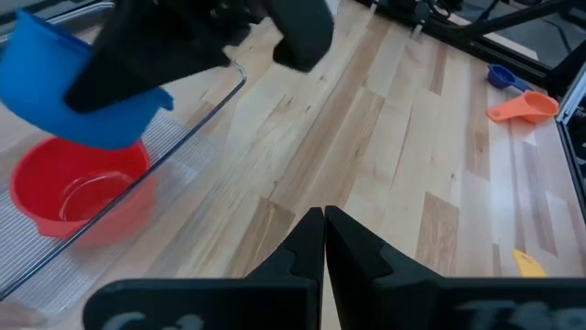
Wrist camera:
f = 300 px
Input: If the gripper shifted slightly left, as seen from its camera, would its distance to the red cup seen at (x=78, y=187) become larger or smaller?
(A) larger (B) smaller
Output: B
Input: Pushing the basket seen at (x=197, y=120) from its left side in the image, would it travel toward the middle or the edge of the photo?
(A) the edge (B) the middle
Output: B
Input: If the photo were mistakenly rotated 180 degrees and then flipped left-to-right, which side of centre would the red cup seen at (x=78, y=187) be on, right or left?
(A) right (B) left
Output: B
